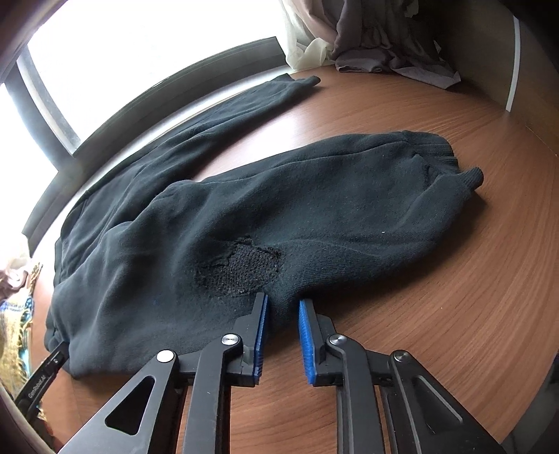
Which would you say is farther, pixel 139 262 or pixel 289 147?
pixel 289 147

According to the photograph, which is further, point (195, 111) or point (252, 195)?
point (195, 111)

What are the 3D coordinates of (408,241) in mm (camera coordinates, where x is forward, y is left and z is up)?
(124, -84, 0)

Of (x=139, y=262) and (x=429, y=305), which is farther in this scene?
(x=139, y=262)

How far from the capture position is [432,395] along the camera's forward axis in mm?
42

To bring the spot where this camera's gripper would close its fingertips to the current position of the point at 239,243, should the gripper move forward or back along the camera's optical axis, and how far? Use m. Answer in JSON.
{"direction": "forward", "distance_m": 0.023}

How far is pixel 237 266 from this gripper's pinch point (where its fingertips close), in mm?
40

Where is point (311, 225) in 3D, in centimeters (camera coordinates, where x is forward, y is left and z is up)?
(15.0, -2.1, 1.1)

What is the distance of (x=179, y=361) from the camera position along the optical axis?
66mm

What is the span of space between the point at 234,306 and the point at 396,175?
15.6cm

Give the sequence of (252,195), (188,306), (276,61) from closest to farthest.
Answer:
(188,306)
(252,195)
(276,61)

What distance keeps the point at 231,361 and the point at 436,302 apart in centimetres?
12.9

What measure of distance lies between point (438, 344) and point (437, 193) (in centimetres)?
10.6

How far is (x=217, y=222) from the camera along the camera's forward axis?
0.156 meters

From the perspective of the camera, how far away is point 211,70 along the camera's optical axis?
396 millimetres

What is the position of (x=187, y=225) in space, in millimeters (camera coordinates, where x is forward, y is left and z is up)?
(165, 77, 12)

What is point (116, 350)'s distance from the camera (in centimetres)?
11.0

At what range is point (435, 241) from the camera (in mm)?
117

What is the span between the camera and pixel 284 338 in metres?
0.125

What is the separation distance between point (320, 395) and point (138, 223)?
0.195 metres

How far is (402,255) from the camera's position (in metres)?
0.120

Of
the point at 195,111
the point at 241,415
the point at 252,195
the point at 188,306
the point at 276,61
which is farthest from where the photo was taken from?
the point at 276,61

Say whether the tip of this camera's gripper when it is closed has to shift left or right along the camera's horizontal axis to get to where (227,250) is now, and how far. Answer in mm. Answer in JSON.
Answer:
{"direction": "left", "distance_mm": 40}

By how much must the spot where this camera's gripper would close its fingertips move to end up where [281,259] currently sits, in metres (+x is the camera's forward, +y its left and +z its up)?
(0.010, 0.001, 0.024)

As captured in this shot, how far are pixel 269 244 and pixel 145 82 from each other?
0.586 metres

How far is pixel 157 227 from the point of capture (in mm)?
164
